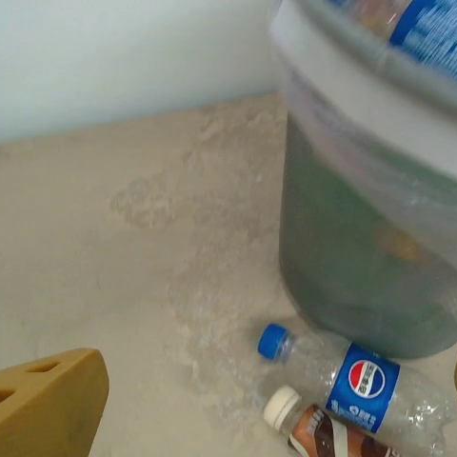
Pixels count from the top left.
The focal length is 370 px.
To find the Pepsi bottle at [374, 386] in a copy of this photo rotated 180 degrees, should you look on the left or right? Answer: Left
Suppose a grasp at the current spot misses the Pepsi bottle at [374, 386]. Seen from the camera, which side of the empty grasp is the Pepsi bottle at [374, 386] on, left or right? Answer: Right
